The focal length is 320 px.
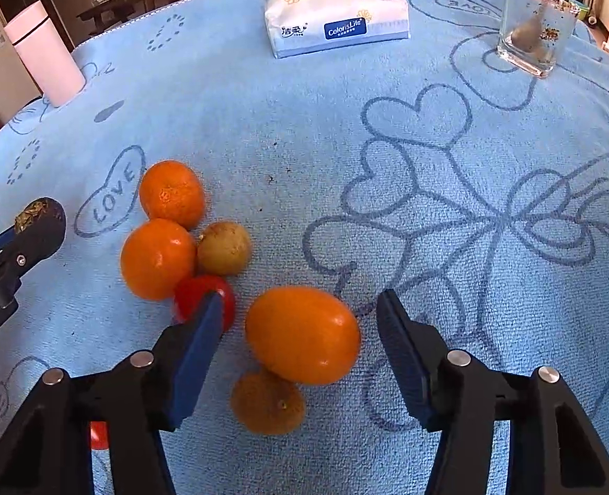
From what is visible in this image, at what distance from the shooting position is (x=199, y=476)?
0.350 ft

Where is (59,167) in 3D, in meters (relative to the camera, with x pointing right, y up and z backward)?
(-0.228, 0.069, -0.228)

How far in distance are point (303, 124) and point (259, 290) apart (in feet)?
0.362

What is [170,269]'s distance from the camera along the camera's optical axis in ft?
0.435

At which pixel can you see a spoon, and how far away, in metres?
(534, 30), 0.166 metres

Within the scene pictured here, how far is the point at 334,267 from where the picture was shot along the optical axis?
0.145 metres

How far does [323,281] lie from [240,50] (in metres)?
0.248

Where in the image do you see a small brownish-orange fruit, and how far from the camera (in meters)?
(267, 402), 0.103 meters

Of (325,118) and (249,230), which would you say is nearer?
(249,230)

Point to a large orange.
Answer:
(302, 334)

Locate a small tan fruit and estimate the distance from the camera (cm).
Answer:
(224, 248), 13.7 cm

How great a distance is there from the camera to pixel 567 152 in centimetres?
14.8

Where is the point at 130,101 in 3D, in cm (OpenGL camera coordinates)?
(-17.1, 14.0, -25.8)

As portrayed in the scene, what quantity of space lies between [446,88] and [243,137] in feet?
0.476

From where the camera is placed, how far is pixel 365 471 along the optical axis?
0.100 meters

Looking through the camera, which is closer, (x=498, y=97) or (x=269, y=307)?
(x=269, y=307)

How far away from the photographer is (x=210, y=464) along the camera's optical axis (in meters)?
0.109

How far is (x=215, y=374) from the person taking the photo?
5.12 inches

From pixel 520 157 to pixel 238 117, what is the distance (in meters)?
0.188

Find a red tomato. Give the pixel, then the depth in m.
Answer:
(202,299), 0.105 m

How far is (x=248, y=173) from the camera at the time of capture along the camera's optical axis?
0.182 meters

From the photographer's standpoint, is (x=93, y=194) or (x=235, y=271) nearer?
(x=235, y=271)

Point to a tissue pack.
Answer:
(335, 20)
